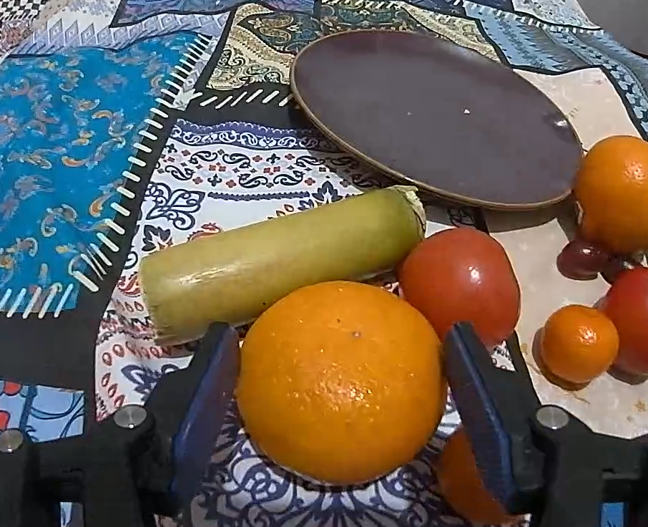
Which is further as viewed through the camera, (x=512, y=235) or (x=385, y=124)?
(x=385, y=124)

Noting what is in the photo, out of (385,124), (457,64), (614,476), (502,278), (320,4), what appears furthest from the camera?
(320,4)

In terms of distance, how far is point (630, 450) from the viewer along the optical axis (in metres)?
0.062

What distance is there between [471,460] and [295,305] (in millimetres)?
69

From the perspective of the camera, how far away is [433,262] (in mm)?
154

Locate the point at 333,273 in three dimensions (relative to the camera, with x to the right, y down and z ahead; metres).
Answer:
(0.004, 0.004, 0.163)

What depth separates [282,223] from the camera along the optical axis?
0.164m

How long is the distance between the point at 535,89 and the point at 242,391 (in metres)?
0.303

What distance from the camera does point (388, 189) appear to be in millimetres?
180

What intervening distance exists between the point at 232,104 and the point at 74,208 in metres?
0.117

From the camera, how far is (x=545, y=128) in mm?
265

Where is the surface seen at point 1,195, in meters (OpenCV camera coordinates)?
(-0.169, -0.030, 0.183)

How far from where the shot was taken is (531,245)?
0.211 m

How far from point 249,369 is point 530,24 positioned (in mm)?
469

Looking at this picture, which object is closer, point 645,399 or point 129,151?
point 645,399

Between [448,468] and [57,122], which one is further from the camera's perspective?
[57,122]

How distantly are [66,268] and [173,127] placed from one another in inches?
4.41

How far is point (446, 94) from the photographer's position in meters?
0.282

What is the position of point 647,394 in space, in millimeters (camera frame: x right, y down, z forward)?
(151, 67, 160)

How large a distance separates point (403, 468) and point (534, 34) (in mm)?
446

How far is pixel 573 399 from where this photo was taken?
0.157m

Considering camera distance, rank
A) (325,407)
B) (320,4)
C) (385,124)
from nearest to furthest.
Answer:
1. (325,407)
2. (385,124)
3. (320,4)

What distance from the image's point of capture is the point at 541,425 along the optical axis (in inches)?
2.78
